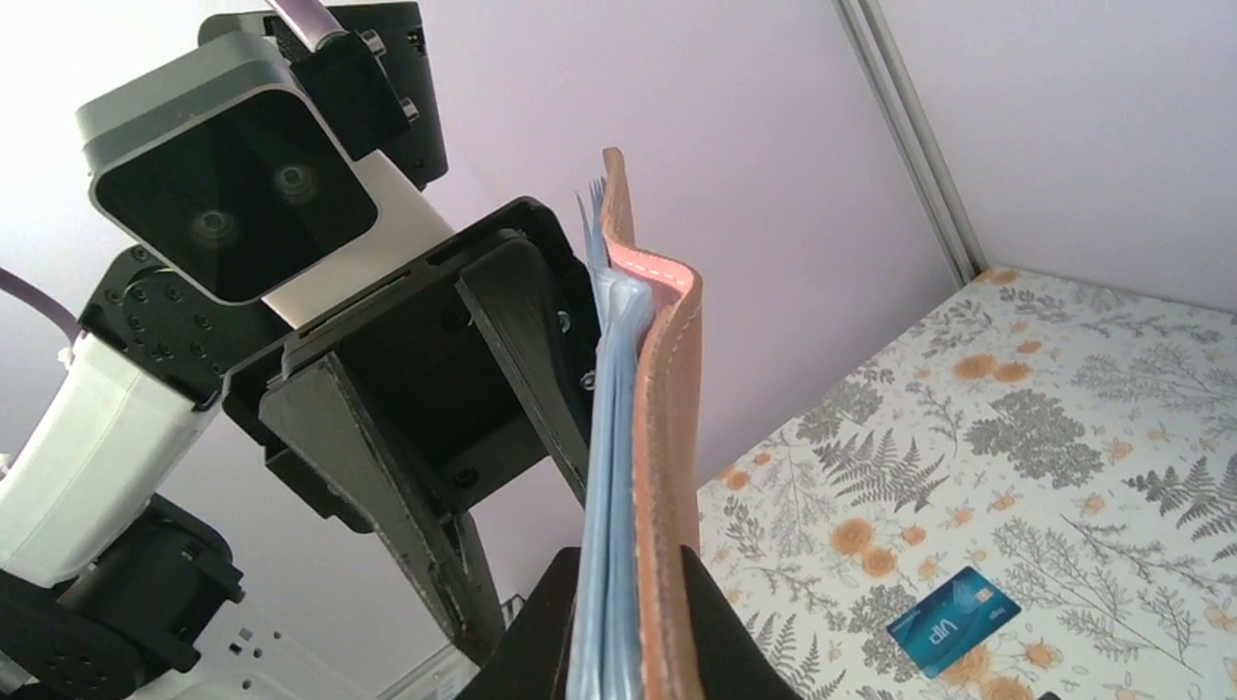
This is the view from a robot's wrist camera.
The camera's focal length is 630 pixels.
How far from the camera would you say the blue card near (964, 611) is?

47.6 centimetres

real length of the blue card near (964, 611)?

8.5 centimetres

